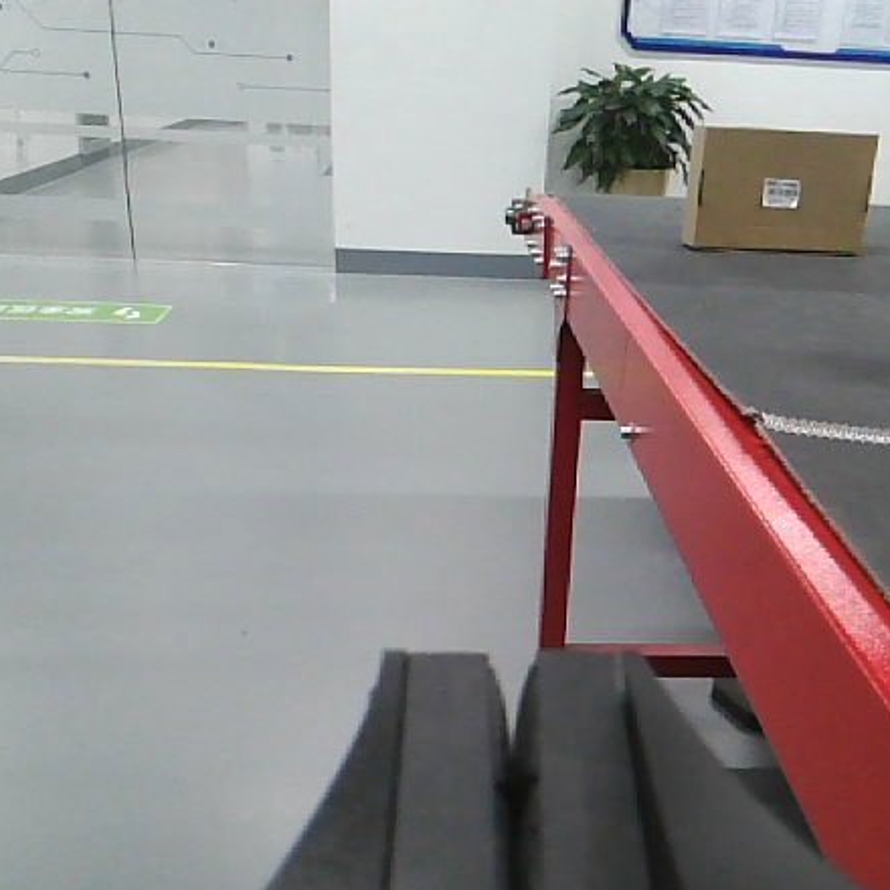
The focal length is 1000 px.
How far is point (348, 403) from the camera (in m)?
3.26
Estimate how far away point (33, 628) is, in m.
1.91
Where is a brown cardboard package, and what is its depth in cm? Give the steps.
Position in the image: (765, 191)
Opposite edges: (776, 250), (782, 133)
Apparent size = √((782 − 776)² + (250 − 133)²) = 117 px
Actual size ≈ 12.9 cm
Depth = focal length × actual size ÷ apparent size = 1000 × 12.9 ÷ 117 = 110.3 cm
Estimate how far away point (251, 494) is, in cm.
253.9
